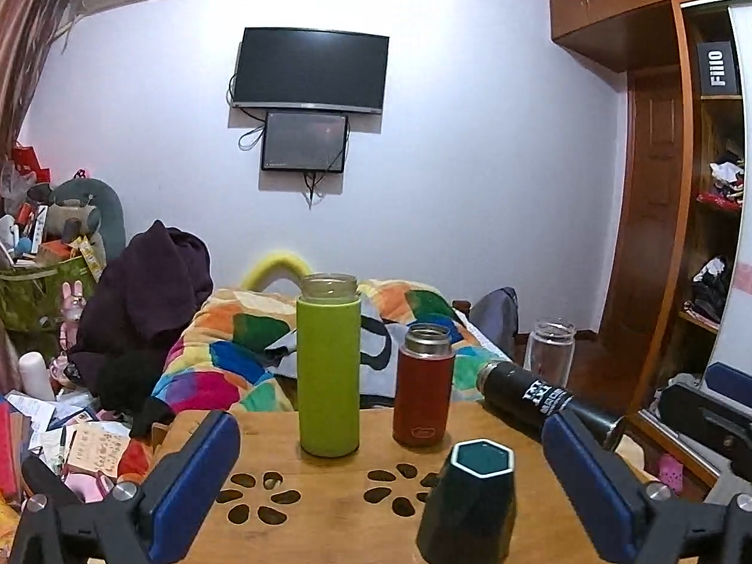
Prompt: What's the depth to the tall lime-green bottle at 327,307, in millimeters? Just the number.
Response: 317

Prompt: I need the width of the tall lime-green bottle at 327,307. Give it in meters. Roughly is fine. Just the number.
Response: 0.06

